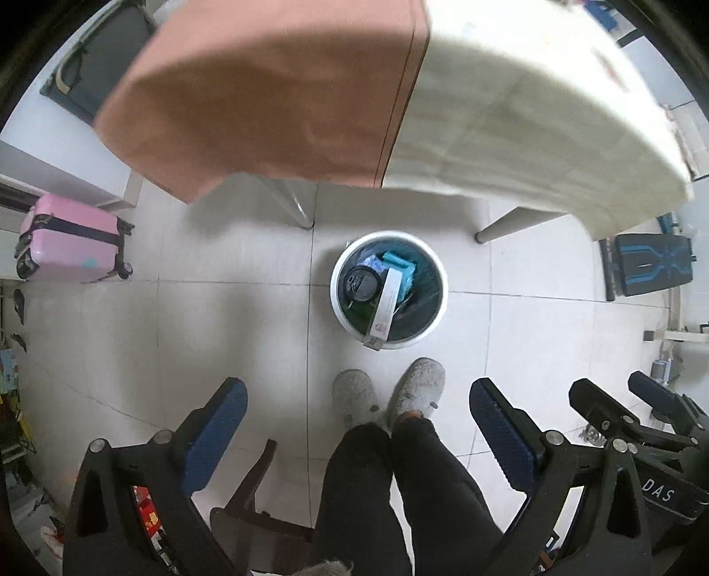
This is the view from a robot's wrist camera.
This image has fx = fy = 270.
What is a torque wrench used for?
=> It is used to tighten a bolt or nut to a specific torque.
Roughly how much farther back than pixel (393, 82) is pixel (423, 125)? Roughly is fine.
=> 56 mm
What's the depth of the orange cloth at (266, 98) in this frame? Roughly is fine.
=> 183 mm
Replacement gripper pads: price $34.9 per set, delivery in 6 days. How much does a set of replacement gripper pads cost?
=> $34.9 per set
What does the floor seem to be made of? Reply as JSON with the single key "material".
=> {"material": "tile"}
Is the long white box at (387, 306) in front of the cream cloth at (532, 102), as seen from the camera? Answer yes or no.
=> no
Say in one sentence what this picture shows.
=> A top-down view of a room where a person stands in front of a round bin holding a few items, with a cloth-covered table just beyond it.
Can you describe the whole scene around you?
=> You are looking down at a pale floor with a round bin in the middle and a person's legs and shoes just below it. A table draped with cloth stands at the top, and a pink suitcase is on the left. Dark gripper parts with blue pads show along the bottom, and various household things line the sides.
